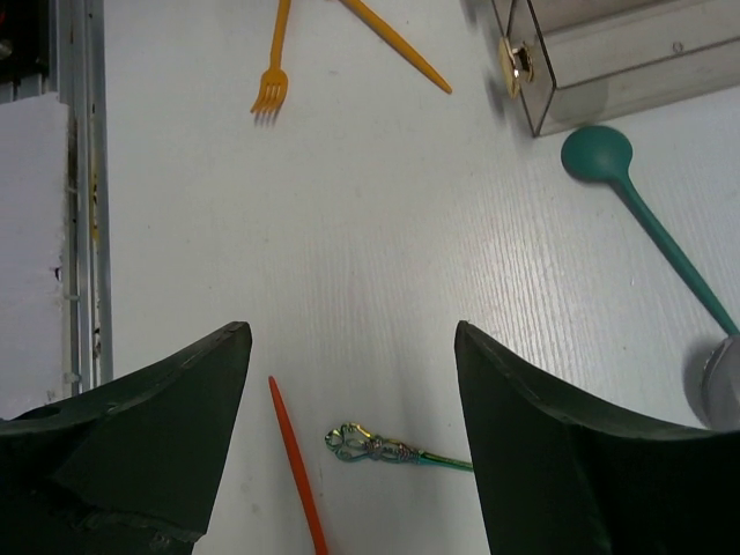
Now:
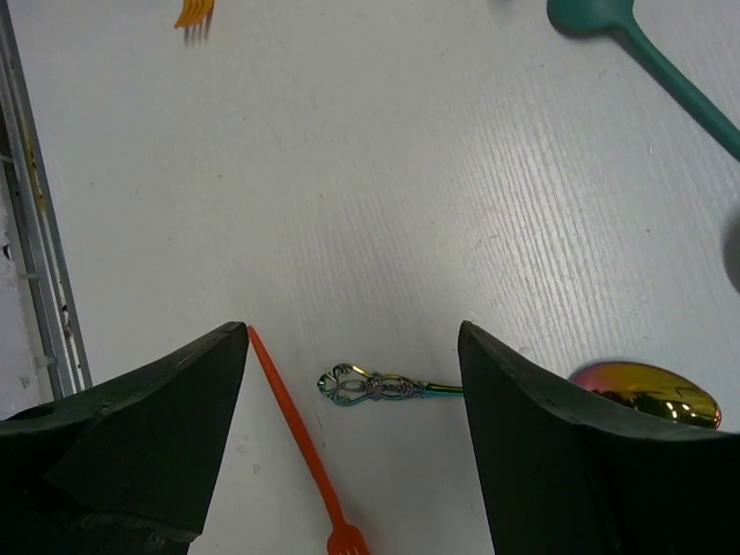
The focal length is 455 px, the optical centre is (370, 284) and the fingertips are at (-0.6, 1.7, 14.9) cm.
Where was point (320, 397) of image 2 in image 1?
[325, 450]
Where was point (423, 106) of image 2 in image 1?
[450, 213]
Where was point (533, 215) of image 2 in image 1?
[531, 319]
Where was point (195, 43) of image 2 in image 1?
[263, 126]
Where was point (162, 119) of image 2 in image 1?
[222, 183]
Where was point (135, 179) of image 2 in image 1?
[188, 230]
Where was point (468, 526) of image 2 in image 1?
out of view
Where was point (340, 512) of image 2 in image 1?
out of view
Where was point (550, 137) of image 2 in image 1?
[553, 257]
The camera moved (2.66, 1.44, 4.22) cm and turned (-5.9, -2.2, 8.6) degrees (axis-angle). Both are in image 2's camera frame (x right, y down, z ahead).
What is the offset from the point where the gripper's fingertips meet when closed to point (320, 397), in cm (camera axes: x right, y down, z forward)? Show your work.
Match in image 1: (325, 450)
Lens distortion: small
With the camera's turn undone = (325, 450) rotated by (5.9, 2.2, -8.6) degrees = (365, 402)
Shift in x = 365 - 320 = 45 px
Pixels from centre = 365 - 370 = -5 px
Depth = (focal length * move right - pixels from centre * move ahead) / shift = (455 * 2.66 - (-5) * 4.22) / 45 = (1210.3 - (-21.1)) / 45 = 1231.4 / 45 = 27.4 cm
Right of the camera = (x - centre x) * depth / focal length = (320 - 370) * 27.4 / 455 = -3.0 cm
Down from the camera = (y - centre y) * depth / focal length = (397 - 284) * 27.4 / 455 = 6.8 cm
Offset = (right, down, depth) - fingertips = (-3.0, 6.8, 27.4) - (-0.6, 1.7, 14.9) = (-2.4, 5.1, 12.5) cm
Between the fingers? no
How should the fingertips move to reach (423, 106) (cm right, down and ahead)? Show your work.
Match in image 1: (450, 213)
Lens distortion: small
With the camera's turn undone = (450, 213) rotated by (5.9, 2.2, -8.6) degrees = (455, 151)
Shift in y = 151 - 106 = 45 px
Pixels from centre = 151 - 284 = -133 px
Depth = (focal length * move down - pixels from centre * move ahead) / shift = (455 * 1.44 - (-133) * 4.22) / 45 = (655.2 - (-561.26)) / 45 = 1216.46 / 45 = 27.0 cm
Right of the camera = (x - centre x) * depth / focal length = (423 - 370) * 27.0 / 455 = 3.1 cm
Down from the camera = (y - centre y) * depth / focal length = (106 - 284) * 27.0 / 455 = -10.6 cm
Offset = (right, down, depth) - fingertips = (3.1, -10.6, 27.0) - (-0.6, 1.7, 14.9) = (3.7, -12.3, 12.1) cm
Between the fingers? no
